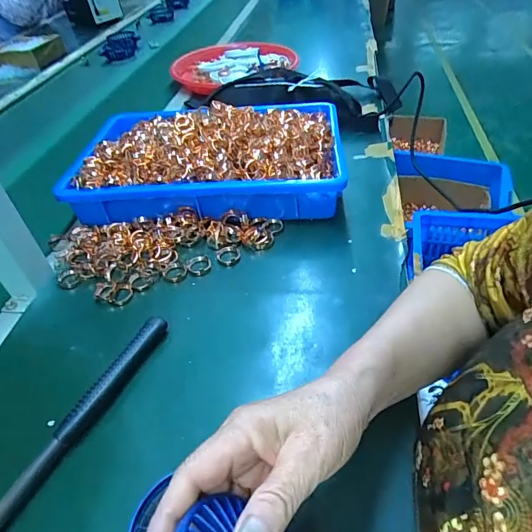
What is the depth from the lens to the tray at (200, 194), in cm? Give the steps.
Opposite edges: (53, 187), (347, 170)
True size across the view ~ 41.8 cm
Apparent size = sqrt((347 - 53)**2 + (187 - 170)**2) = 294 px
Focal length ~ 410 px
Distance from the camera = focal length * true size / apparent size = 410 * 41.8 / 294 = 58.3 cm
